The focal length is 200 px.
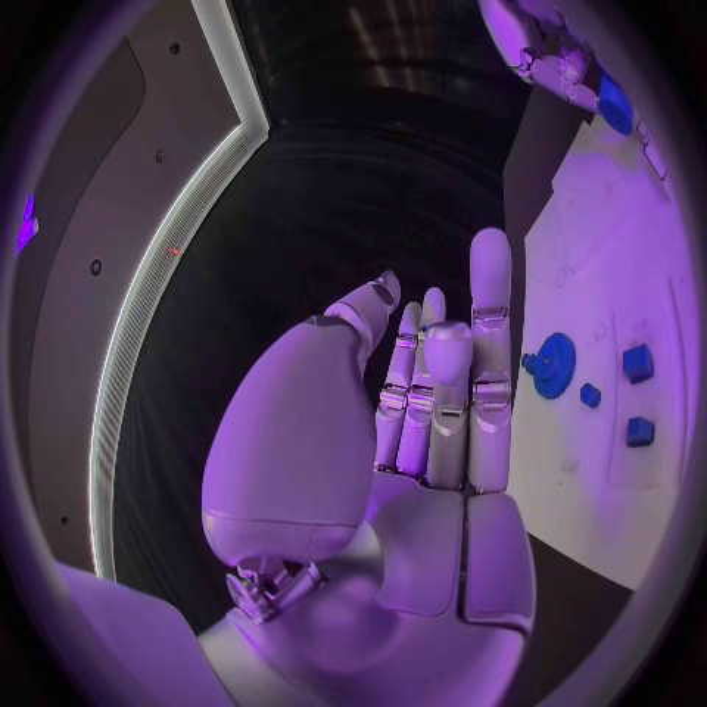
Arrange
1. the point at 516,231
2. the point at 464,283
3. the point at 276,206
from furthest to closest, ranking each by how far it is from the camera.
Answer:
the point at 276,206, the point at 464,283, the point at 516,231

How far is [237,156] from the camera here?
1122 mm

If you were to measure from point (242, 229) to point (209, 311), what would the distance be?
0.400m

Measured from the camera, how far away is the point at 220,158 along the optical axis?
40.26 inches

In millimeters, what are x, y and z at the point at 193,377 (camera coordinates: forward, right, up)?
(751, -763, -91)

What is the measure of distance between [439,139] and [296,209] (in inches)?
31.44

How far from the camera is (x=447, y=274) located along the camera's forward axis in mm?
627

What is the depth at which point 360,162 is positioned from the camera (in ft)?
2.705

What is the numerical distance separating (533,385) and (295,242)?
879mm

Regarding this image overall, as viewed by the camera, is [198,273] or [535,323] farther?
[198,273]

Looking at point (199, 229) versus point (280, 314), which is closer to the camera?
point (280, 314)

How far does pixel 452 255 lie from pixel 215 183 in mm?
1642

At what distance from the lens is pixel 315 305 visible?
702 mm

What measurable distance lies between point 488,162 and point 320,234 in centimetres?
86.7

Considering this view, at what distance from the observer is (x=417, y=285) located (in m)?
0.643

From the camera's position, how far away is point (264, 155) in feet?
3.551

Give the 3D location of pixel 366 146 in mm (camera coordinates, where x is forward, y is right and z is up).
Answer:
(845, 53, 884)

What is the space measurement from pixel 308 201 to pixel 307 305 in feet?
1.526

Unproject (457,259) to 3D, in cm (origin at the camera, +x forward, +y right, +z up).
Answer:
(63.0, 36.2, 26.9)

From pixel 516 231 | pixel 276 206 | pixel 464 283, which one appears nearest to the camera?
pixel 516 231

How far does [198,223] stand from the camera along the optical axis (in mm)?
1051

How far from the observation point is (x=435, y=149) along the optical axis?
74.7 centimetres

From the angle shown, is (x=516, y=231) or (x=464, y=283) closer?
(x=516, y=231)
